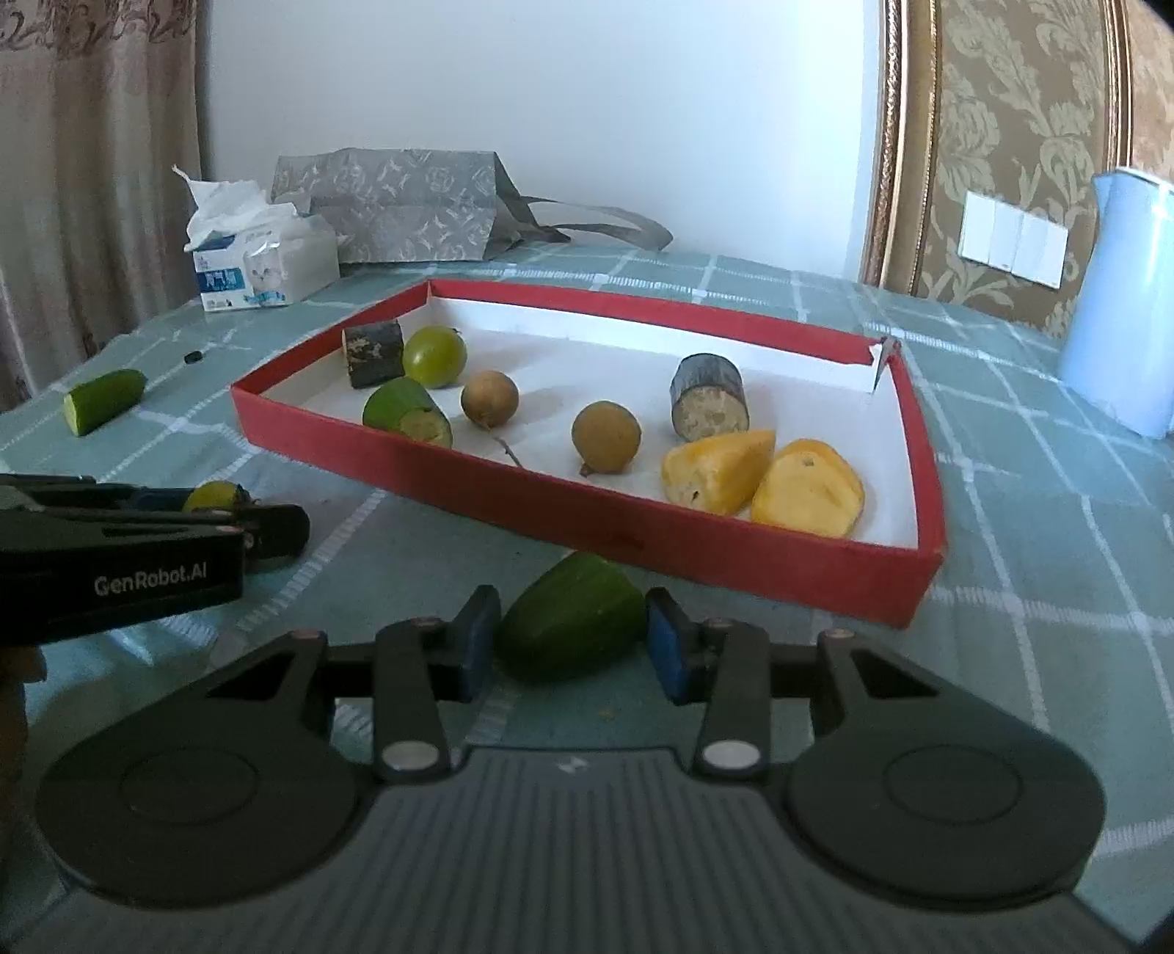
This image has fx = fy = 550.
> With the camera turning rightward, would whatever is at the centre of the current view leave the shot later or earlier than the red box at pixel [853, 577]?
earlier
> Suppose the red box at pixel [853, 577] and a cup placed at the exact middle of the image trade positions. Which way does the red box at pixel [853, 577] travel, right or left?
left
